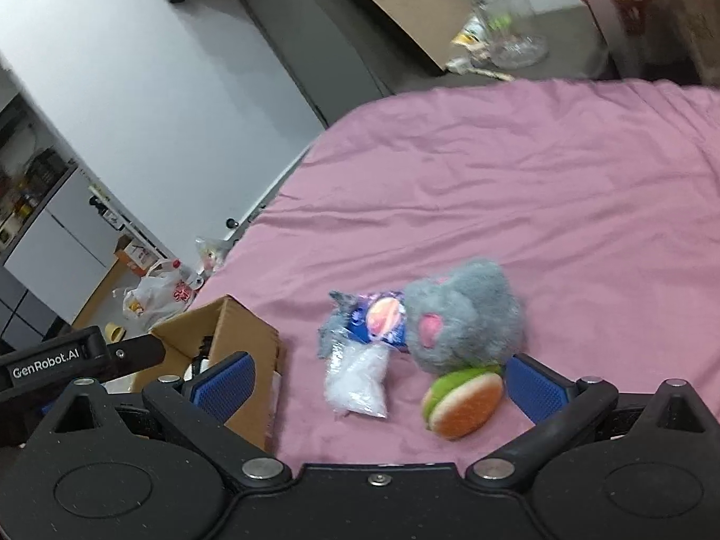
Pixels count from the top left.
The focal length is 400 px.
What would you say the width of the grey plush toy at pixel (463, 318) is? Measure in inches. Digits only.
3.1
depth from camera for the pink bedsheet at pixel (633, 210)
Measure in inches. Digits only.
11.9
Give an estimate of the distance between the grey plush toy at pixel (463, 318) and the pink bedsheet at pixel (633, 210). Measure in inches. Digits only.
8.2
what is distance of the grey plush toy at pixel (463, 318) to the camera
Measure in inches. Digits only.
9.1
